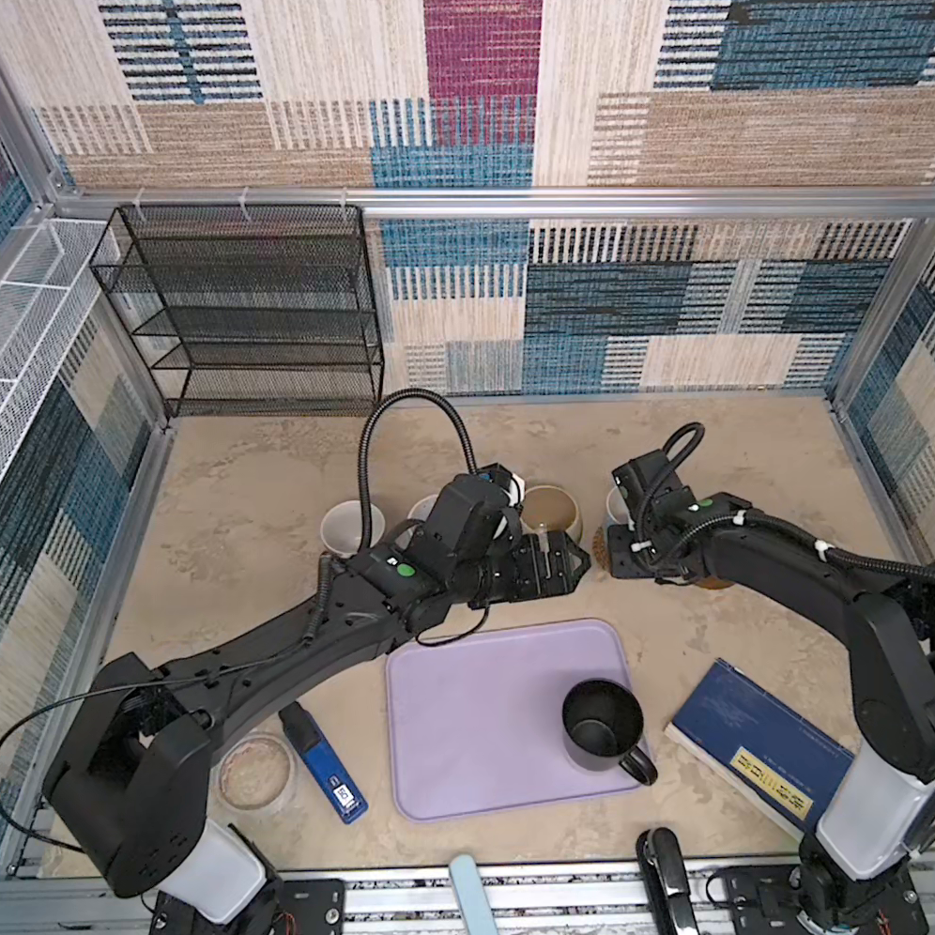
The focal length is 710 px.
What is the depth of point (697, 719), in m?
0.87
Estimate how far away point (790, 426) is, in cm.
118.5
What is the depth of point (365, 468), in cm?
70.8
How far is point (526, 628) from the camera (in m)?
0.96
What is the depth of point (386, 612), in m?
0.57
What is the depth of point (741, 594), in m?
0.99
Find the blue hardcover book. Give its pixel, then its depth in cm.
(740, 732), 85.9 cm
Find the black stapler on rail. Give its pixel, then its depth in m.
(657, 849), 0.743 m
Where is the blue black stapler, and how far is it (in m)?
(343, 782), 0.799 m
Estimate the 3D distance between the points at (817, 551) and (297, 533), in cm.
73.5
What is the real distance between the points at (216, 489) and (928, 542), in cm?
108.3
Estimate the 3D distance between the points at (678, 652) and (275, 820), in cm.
53.5
